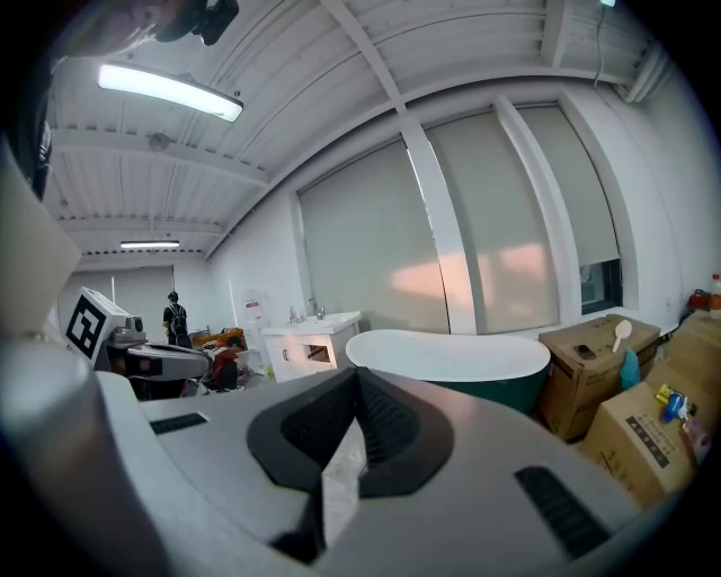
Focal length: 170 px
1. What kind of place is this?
It is an indoor room with white walls, a white beamed ceiling and large windows with blinds pulled down.
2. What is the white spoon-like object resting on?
A cardboard box.
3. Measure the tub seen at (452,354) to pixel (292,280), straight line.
I'd say 6.4 feet.
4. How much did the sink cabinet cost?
Can't tell from the photo.
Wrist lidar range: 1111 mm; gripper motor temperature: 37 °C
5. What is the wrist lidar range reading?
The wrist lidar range reads 1111 mm.
